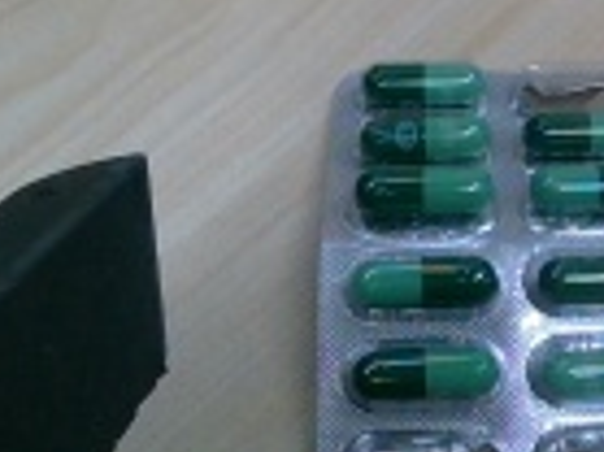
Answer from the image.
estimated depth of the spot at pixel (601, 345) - 5.5 inches
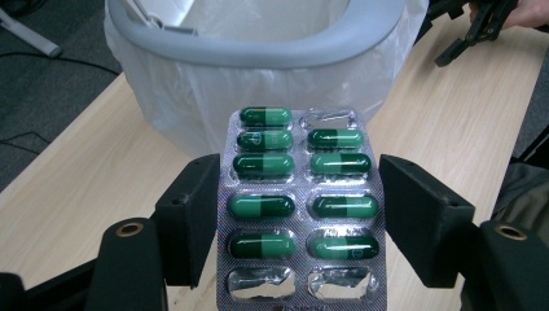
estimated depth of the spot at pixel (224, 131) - 8.7 inches
